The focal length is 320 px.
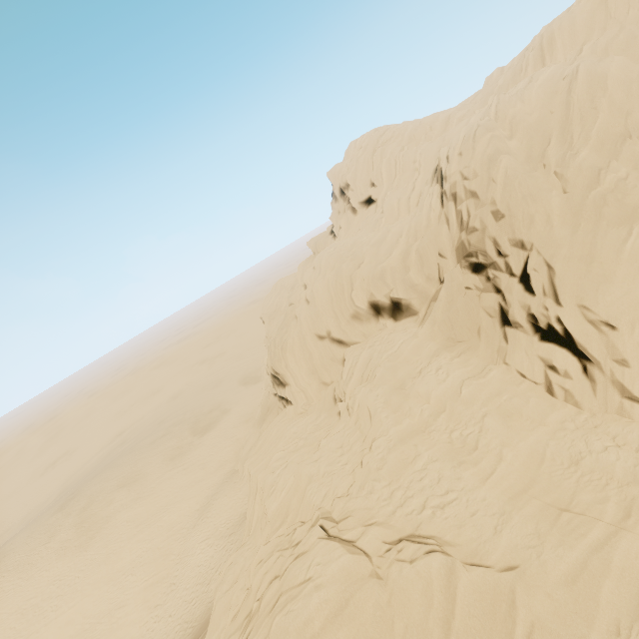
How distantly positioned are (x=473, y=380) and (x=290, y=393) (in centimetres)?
1574

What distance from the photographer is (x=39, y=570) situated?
109 ft

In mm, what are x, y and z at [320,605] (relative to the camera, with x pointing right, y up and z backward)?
(39, -7519, -8398)

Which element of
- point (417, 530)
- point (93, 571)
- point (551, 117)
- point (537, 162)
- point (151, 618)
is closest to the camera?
point (417, 530)

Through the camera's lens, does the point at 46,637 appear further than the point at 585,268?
Yes

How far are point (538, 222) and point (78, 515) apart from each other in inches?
2197

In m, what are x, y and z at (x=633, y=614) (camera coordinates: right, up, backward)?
(7.38, -6.93, -7.51)

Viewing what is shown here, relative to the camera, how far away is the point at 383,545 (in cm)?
1012

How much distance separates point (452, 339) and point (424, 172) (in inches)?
512

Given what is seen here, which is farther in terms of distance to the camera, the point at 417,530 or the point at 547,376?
the point at 547,376

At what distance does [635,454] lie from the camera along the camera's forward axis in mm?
11008

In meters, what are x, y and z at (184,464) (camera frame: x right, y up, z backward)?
(-18.57, -19.94, -43.84)

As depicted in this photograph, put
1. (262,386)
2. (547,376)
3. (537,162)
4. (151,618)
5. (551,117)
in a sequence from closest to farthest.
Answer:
(547,376) < (537,162) < (551,117) < (151,618) < (262,386)

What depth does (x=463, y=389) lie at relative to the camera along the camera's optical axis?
1527 centimetres

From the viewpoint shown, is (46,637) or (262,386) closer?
(46,637)

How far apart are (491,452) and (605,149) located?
16852 mm

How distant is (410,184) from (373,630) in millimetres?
24854

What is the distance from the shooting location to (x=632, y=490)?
10297 millimetres

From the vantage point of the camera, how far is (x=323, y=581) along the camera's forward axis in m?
8.93

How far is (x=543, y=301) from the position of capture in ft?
48.9

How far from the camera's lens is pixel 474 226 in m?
17.3

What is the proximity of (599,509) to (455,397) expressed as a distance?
6178 mm

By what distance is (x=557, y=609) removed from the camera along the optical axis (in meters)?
7.88
